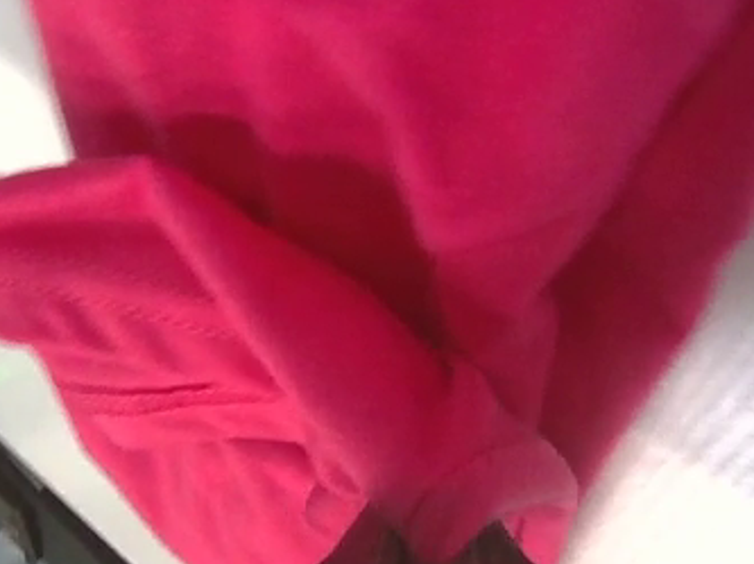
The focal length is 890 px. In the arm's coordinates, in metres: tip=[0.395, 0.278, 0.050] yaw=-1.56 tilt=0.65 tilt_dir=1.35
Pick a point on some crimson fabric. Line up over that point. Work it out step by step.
Crimson fabric: at (429, 114)
Going straight down, the gripper lands at: (551, 367)
Gap right in the picture ≈ -0.012 m
Gap up in the picture ≈ 0.058 m
Picture right, in the arm's axes = (cos(yaw), sin(yaw)) = (cos(-1.56), sin(-1.56)) = (0.011, -1.000)
Picture up, in the arm's axes = (-sin(yaw), cos(yaw)) = (1.000, 0.011)
Move = gap right · picture right + gap up · picture up = -0.012 · (0.011, -1.000) + 0.058 · (1.000, 0.011) = (0.058, 0.013) m
New position = tip + move = (0.395, 0.278) + (0.058, 0.013) = (0.453, 0.291) m
Length of the move = √(0.058² + 0.013²) = 0.059 m
Already lined up (within 0.02 m)? 0.059 ≥ 0.02, so no
